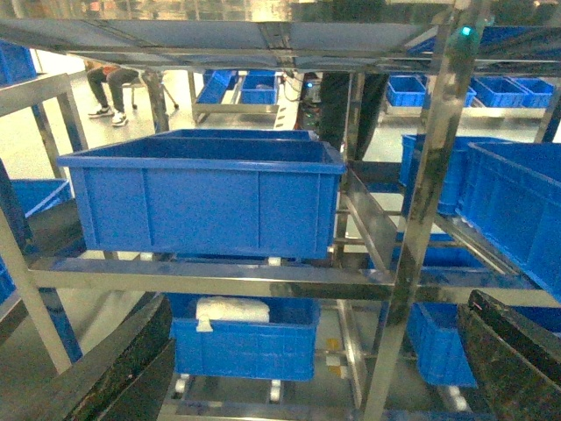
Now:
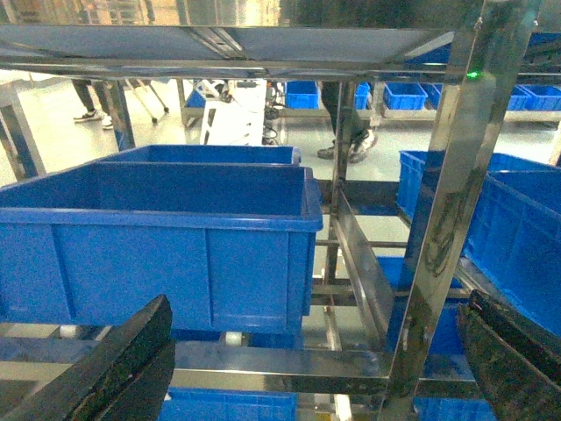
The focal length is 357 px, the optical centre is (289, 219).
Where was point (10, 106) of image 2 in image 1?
[64, 94]
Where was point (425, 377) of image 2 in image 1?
[421, 284]
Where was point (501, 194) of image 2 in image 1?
[483, 157]
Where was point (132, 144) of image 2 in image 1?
[167, 129]
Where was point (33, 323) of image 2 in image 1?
[121, 250]
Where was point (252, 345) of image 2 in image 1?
[288, 266]
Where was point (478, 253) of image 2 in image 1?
[466, 210]
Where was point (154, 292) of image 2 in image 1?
[217, 224]
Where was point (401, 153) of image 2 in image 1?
[404, 136]
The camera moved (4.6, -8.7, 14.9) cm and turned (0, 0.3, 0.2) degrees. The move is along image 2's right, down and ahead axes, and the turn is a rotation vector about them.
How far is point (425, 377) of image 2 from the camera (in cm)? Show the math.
Same point in image 1: (421, 284)
Lens distortion: small
With the camera's turn undone = (421, 284) rotated by (0, -0.3, -0.2) degrees = (419, 283)
Disparity in y = 283 − 377 = -94 px
Pixels from centre = 283 − 219 = 64 px
Depth = (focal length × move down − pixels from centre × move ahead) ÷ disparity = (357 × (-8.7) − 64 × 14.9) ÷ (-94) = (-3105.9 − 953.6) ÷ (-94) = -4059.5 ÷ (-94) = 43.2 cm
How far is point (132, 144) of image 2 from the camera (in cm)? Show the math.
Same point in image 1: (167, 129)
Lens distortion: small
With the camera's turn undone = (167, 129) rotated by (0, -0.3, -0.2) degrees = (165, 129)
Disparity in x = 165 − 132 = 33 px
Pixels from centre = 165 − 289 = -124 px
Depth = (focal length × move right − pixels from centre × move ahead) ÷ disparity = (357 × 4.6 − (-124) × 14.9) ÷ 33 = (1642.2 − (-1847.6)) ÷ 33 = 3489.8 ÷ 33 = 105.8 cm
